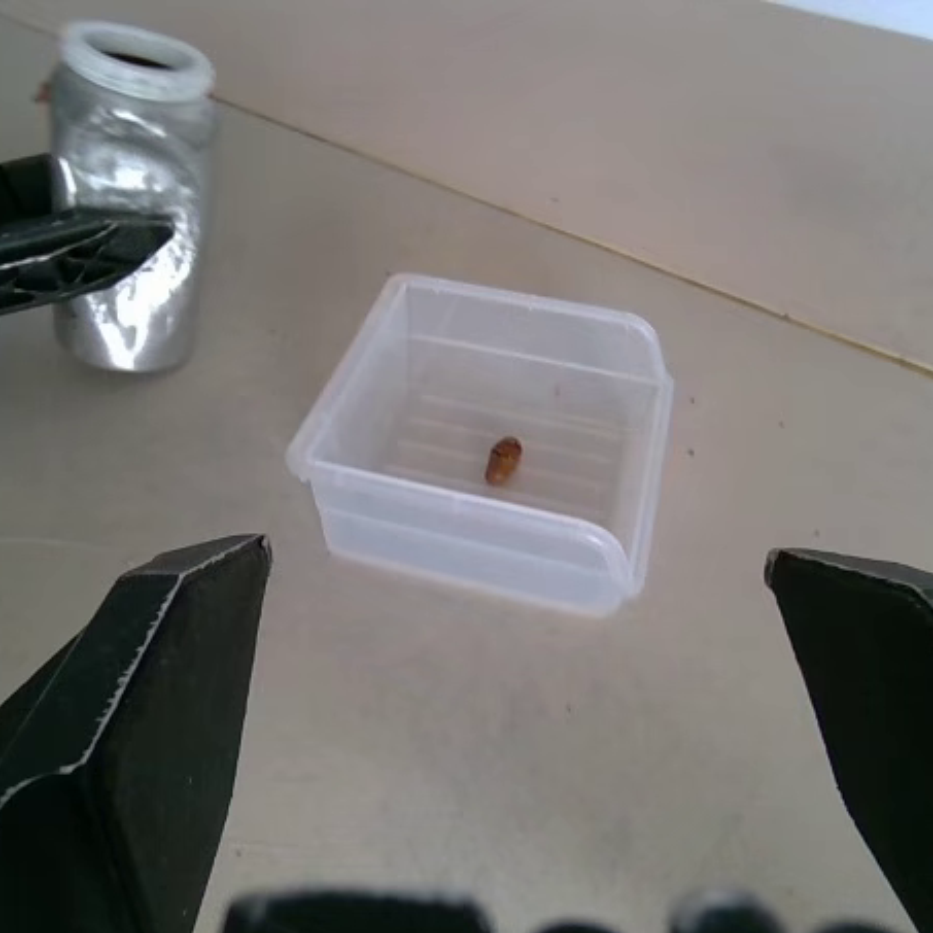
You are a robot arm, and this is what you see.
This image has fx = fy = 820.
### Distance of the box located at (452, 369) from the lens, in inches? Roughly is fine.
13 in.

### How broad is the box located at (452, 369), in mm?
115 mm.

